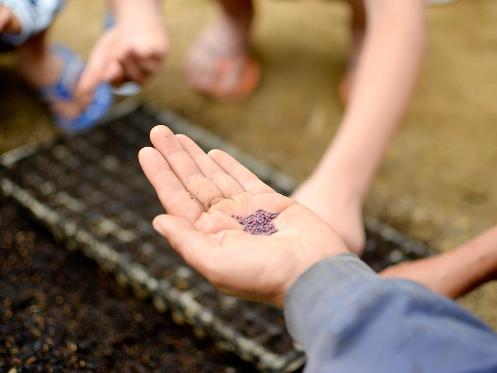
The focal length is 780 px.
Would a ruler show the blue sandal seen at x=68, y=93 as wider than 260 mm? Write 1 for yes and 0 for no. 0
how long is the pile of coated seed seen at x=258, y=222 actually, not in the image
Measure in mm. 38 mm.
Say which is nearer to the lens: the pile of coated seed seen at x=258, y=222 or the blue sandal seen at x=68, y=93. The pile of coated seed.
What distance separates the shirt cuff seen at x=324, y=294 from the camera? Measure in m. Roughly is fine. 0.62 m.
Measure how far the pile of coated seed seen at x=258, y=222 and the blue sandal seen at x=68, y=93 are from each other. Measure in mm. 748 mm.
